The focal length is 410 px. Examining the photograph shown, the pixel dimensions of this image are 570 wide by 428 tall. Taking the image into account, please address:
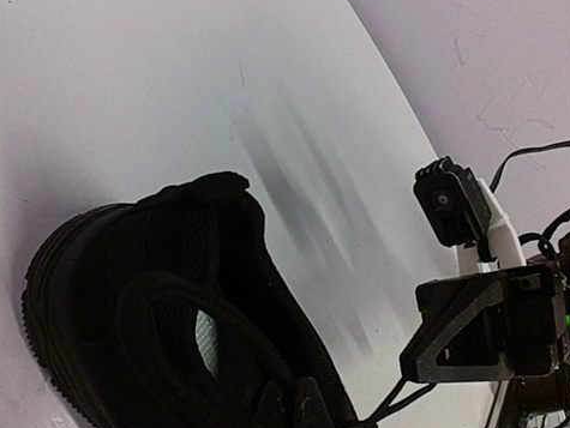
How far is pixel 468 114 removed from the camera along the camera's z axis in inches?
23.39

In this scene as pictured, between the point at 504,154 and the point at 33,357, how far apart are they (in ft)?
2.12

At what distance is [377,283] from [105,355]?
0.28m

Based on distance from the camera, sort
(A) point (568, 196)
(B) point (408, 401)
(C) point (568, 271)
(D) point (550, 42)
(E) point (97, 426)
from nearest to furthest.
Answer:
(E) point (97, 426) < (C) point (568, 271) < (B) point (408, 401) < (D) point (550, 42) < (A) point (568, 196)

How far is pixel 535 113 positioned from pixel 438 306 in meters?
0.47

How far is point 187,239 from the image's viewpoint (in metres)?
0.11

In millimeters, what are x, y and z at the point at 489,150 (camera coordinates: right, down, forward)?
(326, -98, 591)

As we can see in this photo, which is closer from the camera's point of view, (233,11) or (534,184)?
(233,11)

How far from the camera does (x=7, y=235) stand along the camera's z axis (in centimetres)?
16.6

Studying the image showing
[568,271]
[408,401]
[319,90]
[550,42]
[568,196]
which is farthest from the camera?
[568,196]

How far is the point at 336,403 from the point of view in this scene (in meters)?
0.15

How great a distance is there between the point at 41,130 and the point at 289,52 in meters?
0.29

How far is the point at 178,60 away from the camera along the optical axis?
0.29 m

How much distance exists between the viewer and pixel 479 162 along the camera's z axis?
1.988 feet

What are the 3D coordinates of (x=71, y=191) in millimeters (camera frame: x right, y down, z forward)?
(-114, -11, 198)

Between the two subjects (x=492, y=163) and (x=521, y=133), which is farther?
(x=492, y=163)

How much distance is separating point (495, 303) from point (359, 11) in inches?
23.35

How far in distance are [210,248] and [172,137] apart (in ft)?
0.56

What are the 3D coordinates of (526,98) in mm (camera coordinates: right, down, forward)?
(369, -171, 533)

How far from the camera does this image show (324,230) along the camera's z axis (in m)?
0.34

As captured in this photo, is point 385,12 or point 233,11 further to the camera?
point 385,12

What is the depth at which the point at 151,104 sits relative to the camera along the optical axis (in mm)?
258

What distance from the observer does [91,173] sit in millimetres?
211
